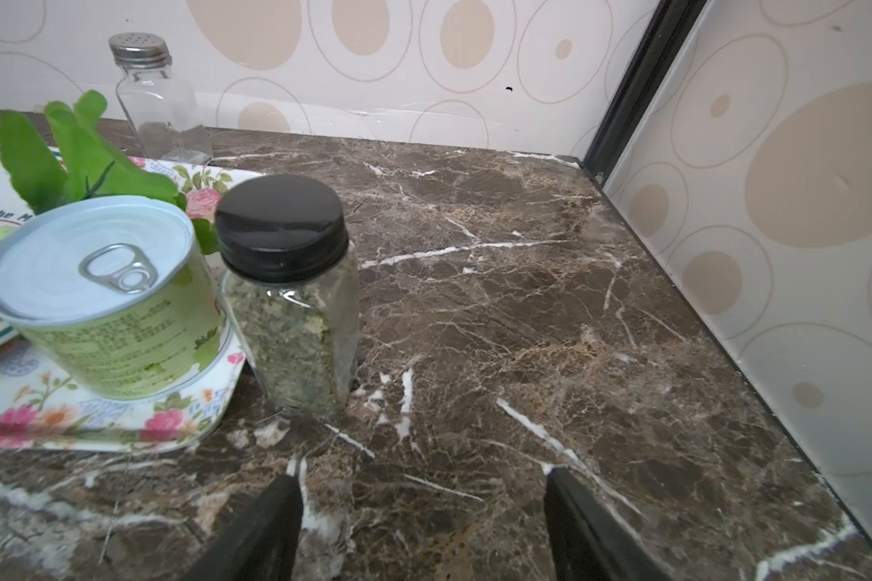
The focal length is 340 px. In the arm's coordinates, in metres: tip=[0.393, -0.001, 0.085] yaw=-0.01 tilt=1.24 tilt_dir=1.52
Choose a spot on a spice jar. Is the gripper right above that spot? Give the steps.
Spice jar: pixel (289, 292)
Going straight down, the gripper lands at: (402, 549)
Gap right in the image ≈ -0.048 m
Gap up in the image ≈ 0.051 m
Image right, in the arm's axes = (cos(yaw), sin(yaw)) = (cos(-0.01), sin(-0.01)) = (1.000, -0.010)
Image up, in the arm's axes = (-sin(yaw), cos(yaw)) = (0.010, 1.000)
Move = gap right × image right + gap up × image up = -0.048 × (1.000, -0.010) + 0.051 × (0.010, 1.000) = (-0.047, 0.051) m
New position = tip + move = (0.393, -0.001) + (-0.047, 0.051) = (0.346, 0.050) m
Distance to move = √((-0.047)² + 0.051²) = 0.069 m
Lined up (within 0.02 m)? 0.069 ≥ 0.02, so no
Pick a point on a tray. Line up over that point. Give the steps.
Tray: pixel (96, 417)
Going straight down, the gripper lands at: (402, 549)
Gap right in the image ≈ -0.149 m
Gap up in the image ≈ 0.044 m
Image right, in the arm's axes = (cos(yaw), sin(yaw)) = (cos(-0.01), sin(-0.01)) = (1.000, -0.010)
Image up, in the arm's axes = (-sin(yaw), cos(yaw)) = (0.010, 1.000)
Move = gap right × image right + gap up × image up = -0.149 × (1.000, -0.010) + 0.044 × (0.010, 1.000) = (-0.149, 0.045) m
New position = tip + move = (0.393, -0.001) + (-0.149, 0.045) = (0.244, 0.044) m
Distance to move = √((-0.149)² + 0.045²) = 0.156 m
Lined up already (within 0.02 m)? 0.156 ≥ 0.02, so no
